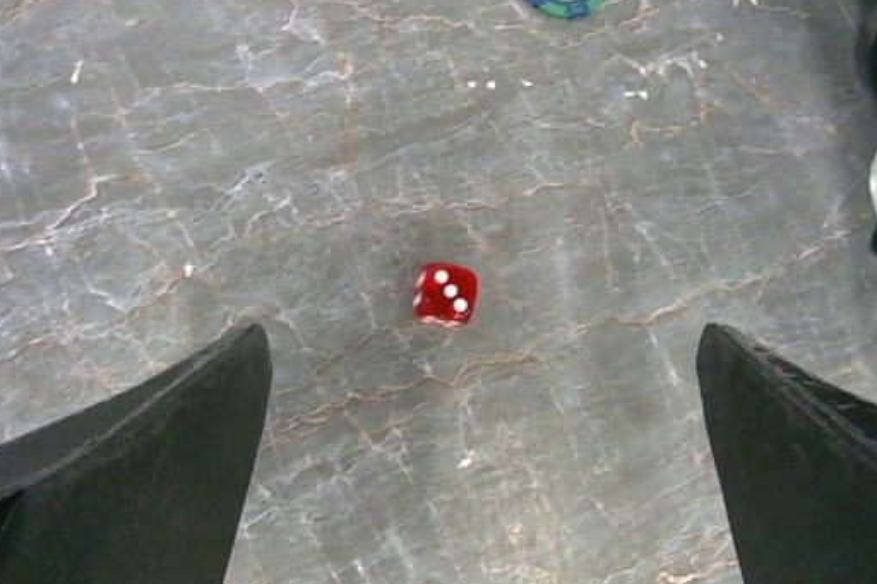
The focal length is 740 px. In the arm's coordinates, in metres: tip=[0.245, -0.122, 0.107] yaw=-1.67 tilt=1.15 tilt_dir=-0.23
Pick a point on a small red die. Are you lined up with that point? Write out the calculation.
Small red die: pixel (446, 293)
Spot straight below the gripper: (407, 383)
Error right in the image: about 0.009 m
Error up in the image: about 0.027 m
Image right, in the arm's axes = (cos(yaw), sin(yaw)) = (cos(-1.67), sin(-1.67)) = (-0.099, -0.995)
Image up, in the arm's axes = (-sin(yaw), cos(yaw)) = (0.995, -0.099)
Move = error right * image right + error up * image up = 0.009 * (-0.099, -0.995) + 0.027 * (0.995, -0.099) = (0.026, -0.012) m
Target = tip + move = (0.245, -0.122) + (0.026, -0.012) = (0.271, -0.134) m
Distance to move = sqrt(0.026^2 + (-0.012)^2) = 0.029 m
Lined up (within 0.02 m)? 0.029 >= 0.02, so no
